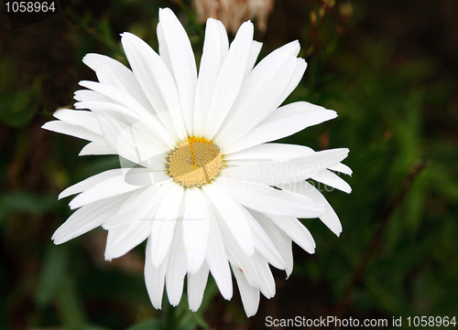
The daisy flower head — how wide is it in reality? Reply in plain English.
94mm or so.
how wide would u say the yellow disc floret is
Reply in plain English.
About 19mm, judging by the image.
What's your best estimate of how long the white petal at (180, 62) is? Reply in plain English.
40mm end to end.
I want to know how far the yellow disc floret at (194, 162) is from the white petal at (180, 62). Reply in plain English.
I get 33mm.
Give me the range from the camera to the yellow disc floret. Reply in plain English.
It's about 192mm away.
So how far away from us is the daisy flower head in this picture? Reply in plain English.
The depth is 193mm.
